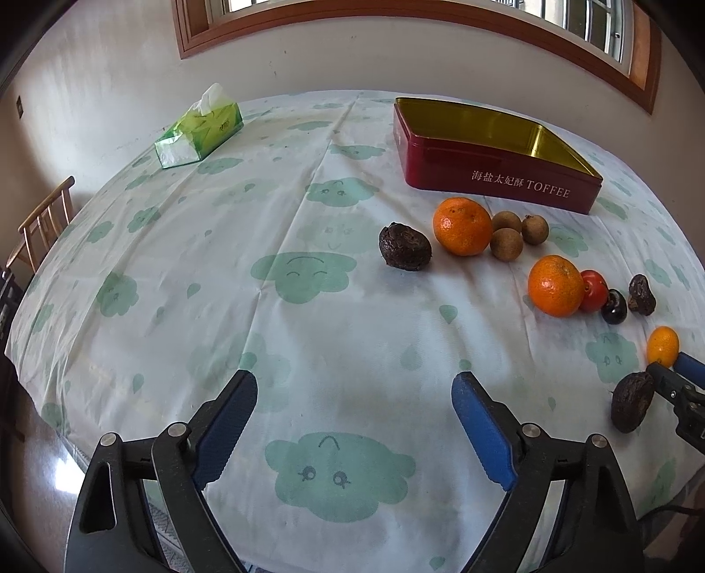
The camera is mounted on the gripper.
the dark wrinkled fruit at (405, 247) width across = 3.4 cm
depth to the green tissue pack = 31.0 cm
